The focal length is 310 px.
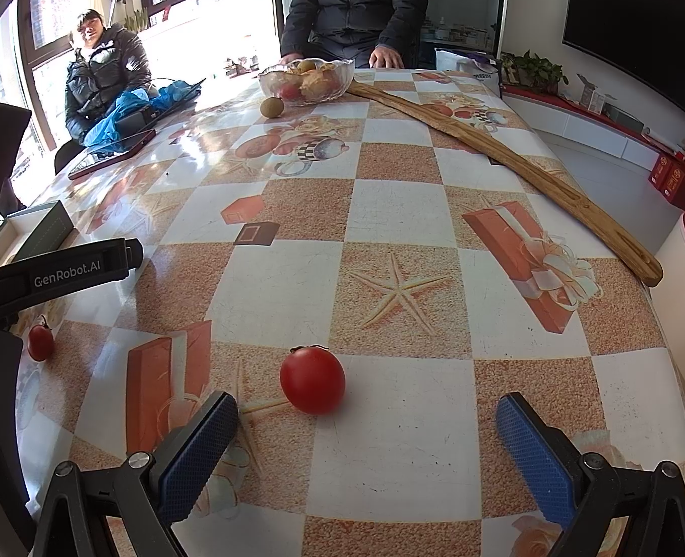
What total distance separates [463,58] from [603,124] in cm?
107.8

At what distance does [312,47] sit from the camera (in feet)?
3.15

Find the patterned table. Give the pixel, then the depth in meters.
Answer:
(402, 212), 0.182 meters

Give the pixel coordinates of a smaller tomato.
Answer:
(41, 342)

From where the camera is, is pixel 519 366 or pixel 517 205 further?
pixel 517 205

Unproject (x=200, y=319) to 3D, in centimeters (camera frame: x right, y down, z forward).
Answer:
(-7.0, 1.9, 14.1)

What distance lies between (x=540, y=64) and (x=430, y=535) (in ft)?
7.35

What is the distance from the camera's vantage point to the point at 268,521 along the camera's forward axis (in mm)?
81

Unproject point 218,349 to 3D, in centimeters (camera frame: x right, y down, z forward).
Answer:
(-5.6, 3.0, 12.9)

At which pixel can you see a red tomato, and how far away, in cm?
(313, 380), 9.9 cm

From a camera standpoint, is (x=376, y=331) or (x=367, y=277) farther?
(x=367, y=277)

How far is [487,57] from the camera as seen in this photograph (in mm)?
1178

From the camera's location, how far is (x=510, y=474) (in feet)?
0.28

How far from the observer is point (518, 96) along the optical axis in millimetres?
1351

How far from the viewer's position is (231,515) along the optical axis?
8.2 centimetres

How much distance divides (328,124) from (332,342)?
243 millimetres

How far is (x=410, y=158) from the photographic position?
230 mm

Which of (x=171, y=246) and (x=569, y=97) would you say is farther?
(x=569, y=97)

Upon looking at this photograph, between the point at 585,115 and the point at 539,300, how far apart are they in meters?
2.10

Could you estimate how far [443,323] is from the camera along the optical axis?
0.13 metres
